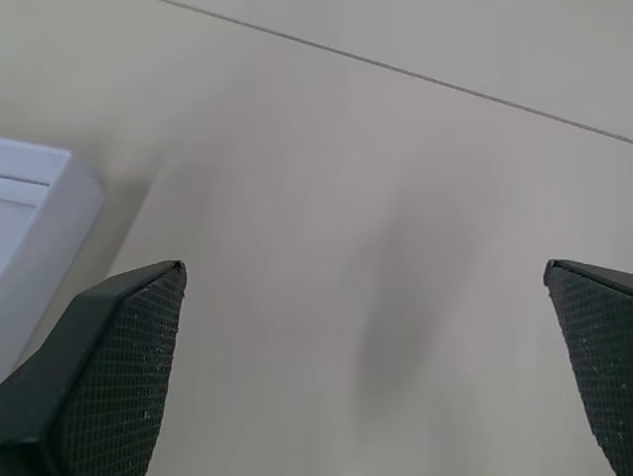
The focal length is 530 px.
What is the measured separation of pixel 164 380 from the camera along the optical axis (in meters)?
0.09

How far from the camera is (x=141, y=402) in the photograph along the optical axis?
78 mm

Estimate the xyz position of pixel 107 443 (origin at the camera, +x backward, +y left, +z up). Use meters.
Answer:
(-0.066, 0.026, -0.026)

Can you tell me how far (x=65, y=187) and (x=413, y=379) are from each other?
12.9 centimetres

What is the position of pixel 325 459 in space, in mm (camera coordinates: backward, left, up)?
(-152, -3, -64)

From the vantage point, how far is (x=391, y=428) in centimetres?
15.5

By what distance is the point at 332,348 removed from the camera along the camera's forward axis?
17.0 cm

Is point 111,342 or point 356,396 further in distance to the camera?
point 356,396

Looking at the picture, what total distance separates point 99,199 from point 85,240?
0.02 m

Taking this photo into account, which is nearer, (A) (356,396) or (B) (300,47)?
(A) (356,396)

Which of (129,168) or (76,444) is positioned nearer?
(76,444)

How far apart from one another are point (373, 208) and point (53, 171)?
115mm

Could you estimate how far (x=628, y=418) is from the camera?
75mm

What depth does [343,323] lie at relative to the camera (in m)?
0.17

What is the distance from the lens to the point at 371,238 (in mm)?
191

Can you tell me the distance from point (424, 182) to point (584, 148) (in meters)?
0.07

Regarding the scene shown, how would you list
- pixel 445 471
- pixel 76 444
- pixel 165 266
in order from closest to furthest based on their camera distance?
pixel 76 444 < pixel 165 266 < pixel 445 471

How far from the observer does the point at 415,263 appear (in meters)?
0.18

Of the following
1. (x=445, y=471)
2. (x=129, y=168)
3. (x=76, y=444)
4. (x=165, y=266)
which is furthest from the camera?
(x=129, y=168)

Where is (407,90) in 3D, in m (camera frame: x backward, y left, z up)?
(-0.229, -0.040, 0.065)

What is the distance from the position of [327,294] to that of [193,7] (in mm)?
173

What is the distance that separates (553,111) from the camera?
0.715 feet

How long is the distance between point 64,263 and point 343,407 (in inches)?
4.14
